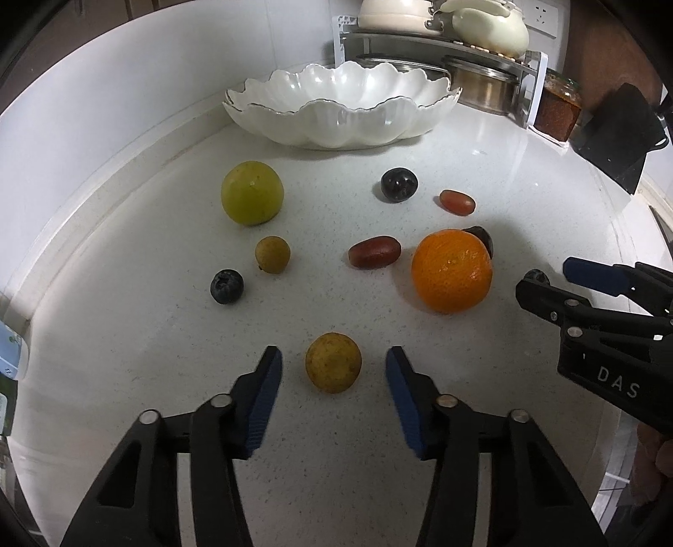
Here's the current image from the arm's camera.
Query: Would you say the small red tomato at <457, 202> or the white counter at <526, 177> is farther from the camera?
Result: The white counter
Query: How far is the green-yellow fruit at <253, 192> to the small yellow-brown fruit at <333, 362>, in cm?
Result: 12.4 cm
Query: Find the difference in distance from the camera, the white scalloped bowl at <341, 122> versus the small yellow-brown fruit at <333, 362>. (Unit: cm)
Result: 7.3 cm
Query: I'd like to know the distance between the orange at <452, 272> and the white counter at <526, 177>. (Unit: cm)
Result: 22.8 cm
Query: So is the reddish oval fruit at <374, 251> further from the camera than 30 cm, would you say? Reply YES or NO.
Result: NO
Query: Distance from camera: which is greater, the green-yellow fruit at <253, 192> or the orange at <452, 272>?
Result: The green-yellow fruit
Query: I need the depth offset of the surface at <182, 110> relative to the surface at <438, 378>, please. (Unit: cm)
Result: 15.0 cm
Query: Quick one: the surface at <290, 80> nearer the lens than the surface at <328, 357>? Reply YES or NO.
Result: NO
